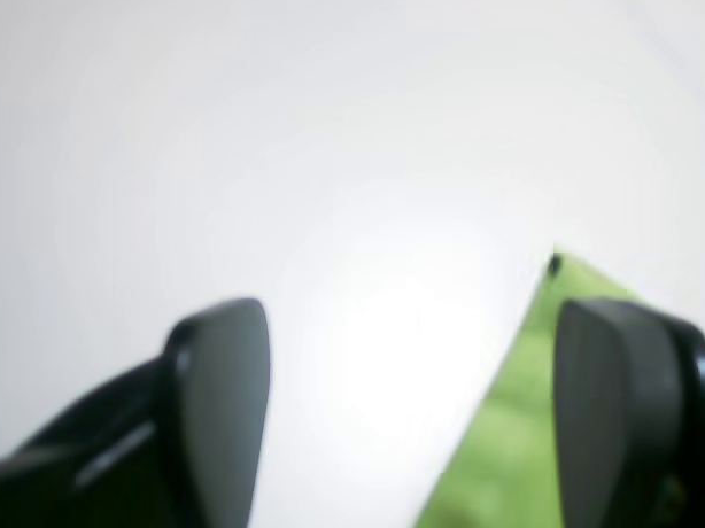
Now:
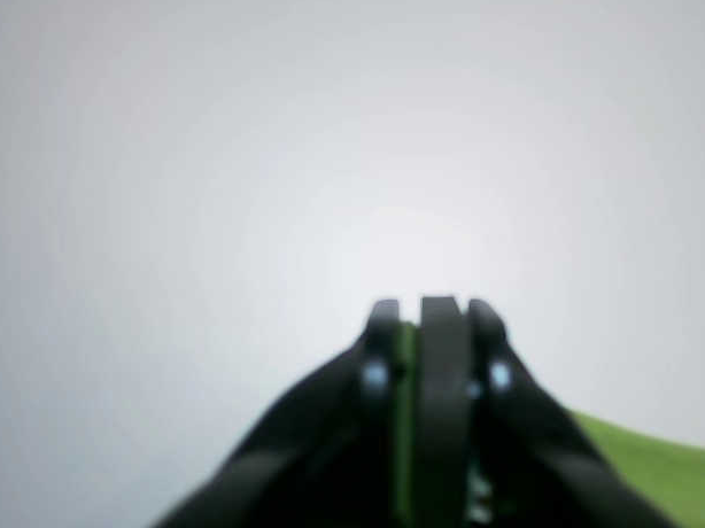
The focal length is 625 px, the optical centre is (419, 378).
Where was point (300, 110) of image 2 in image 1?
[428, 174]
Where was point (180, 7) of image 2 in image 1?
[354, 96]
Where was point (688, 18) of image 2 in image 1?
[695, 153]
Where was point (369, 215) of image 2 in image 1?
[469, 249]
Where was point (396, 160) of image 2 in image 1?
[491, 216]
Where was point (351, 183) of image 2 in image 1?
[459, 226]
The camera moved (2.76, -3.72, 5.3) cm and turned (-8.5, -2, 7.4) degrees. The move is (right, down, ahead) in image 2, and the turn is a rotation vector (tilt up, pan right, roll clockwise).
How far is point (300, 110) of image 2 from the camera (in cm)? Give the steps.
In image 1: (428, 174)
Lens distortion: small
With the camera's turn undone = (428, 174) rotated by (8.5, 2, -7.4) degrees = (417, 65)
Disparity in x = 417 - 300 = 117 px
Pixels from centre = 417 - 419 = -2 px
Depth = (focal length × move right - pixels from centre × move ahead) / disparity = (625 × 2.76 - (-2) × 5.3) / 117 = (1725 - (-10.6)) / 117 = 1735.6 / 117 = 14.8 cm
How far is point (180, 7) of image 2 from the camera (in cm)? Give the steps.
In image 1: (354, 96)
Lens distortion: small
With the camera's turn undone = (354, 96) rotated by (8.5, 2, -7.4) degrees = (327, -12)
Disparity in x = 327 - 180 = 147 px
Pixels from centre = 327 - 419 = -92 px
Depth = (focal length × move right - pixels from centre × move ahead) / disparity = (625 × 2.76 - (-92) × 5.3) / 147 = (1725 - (-487.6)) / 147 = 2212.6 / 147 = 15.1 cm
